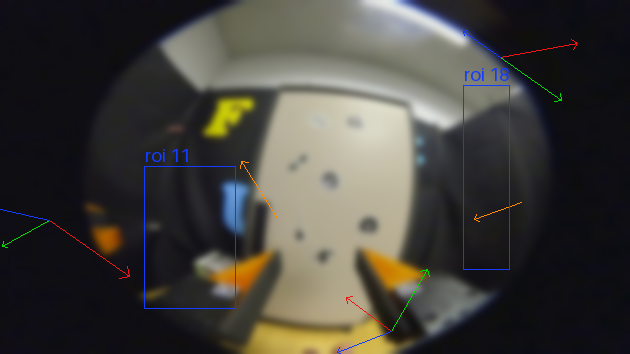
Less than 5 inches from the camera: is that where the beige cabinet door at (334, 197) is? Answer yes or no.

No.

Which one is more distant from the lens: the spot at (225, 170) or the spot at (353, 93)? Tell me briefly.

The spot at (225, 170), it's more distant.

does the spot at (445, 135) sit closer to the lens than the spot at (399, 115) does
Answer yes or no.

No.

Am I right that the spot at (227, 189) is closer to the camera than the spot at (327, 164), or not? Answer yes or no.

No.

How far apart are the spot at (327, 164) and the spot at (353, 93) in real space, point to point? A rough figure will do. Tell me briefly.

I get 9 inches.

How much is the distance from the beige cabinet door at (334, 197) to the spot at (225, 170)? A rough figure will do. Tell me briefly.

It comes to 28 inches.

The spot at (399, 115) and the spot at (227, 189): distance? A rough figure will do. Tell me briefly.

~32 inches

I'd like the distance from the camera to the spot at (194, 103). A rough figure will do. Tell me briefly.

Depth: 28 inches.

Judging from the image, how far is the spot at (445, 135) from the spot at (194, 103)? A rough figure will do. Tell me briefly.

Just about 68 inches.

